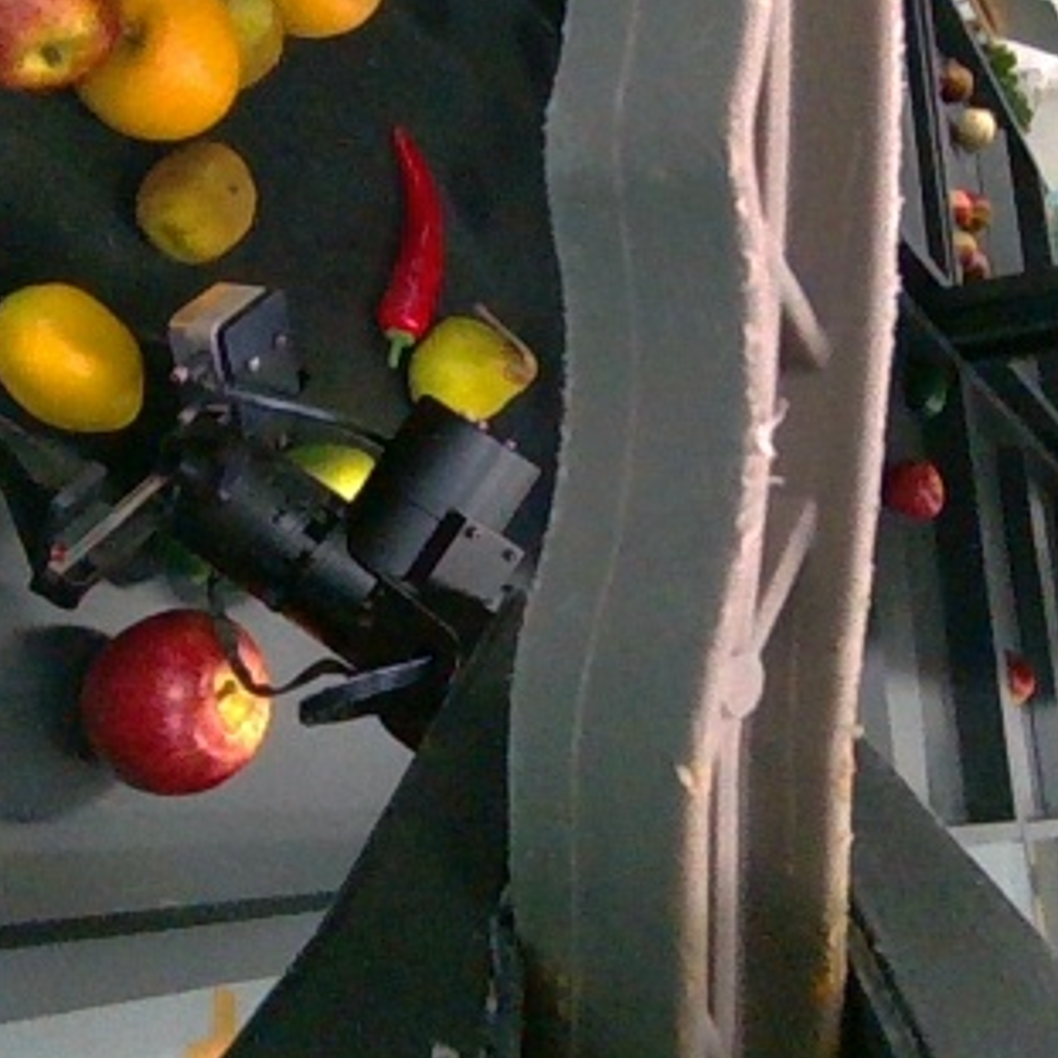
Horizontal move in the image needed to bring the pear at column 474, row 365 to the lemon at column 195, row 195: left.
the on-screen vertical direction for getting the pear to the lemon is up
